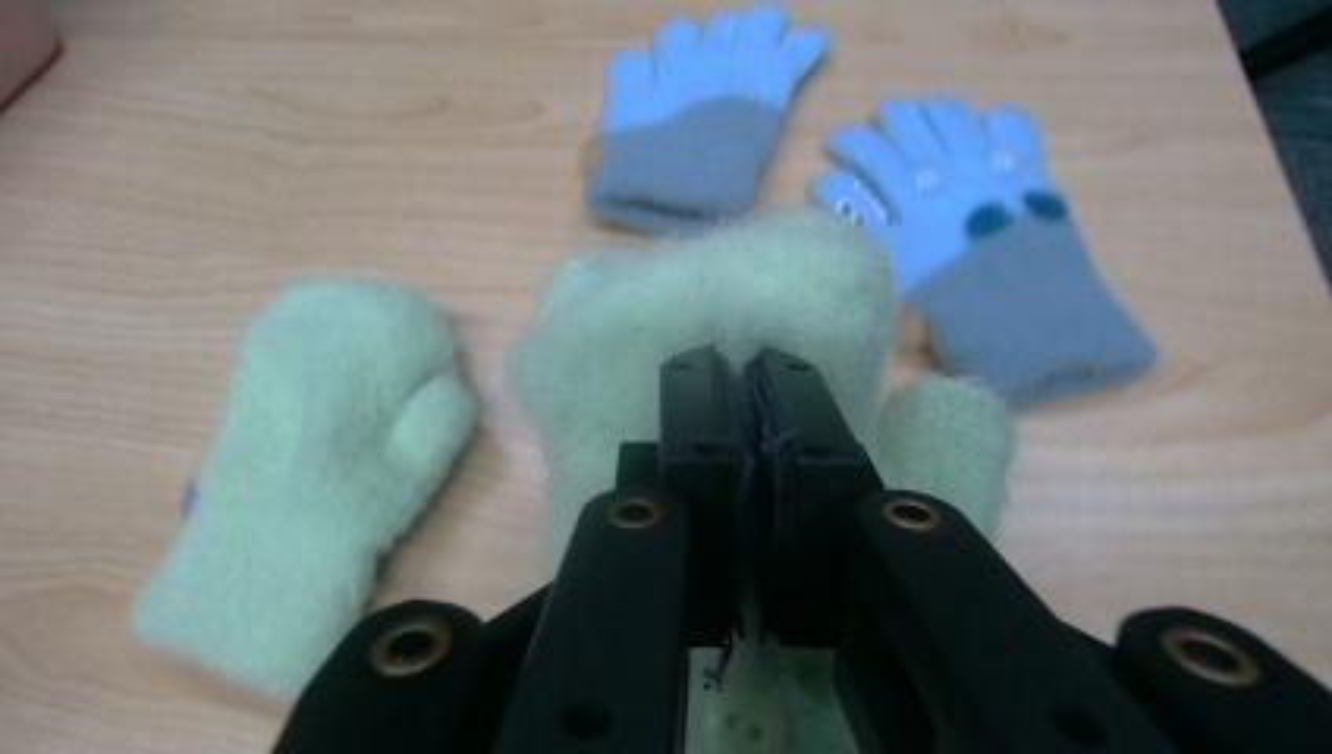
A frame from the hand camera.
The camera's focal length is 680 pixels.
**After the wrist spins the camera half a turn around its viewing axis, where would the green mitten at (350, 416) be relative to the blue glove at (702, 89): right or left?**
right

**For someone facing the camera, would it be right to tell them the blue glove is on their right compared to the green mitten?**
no

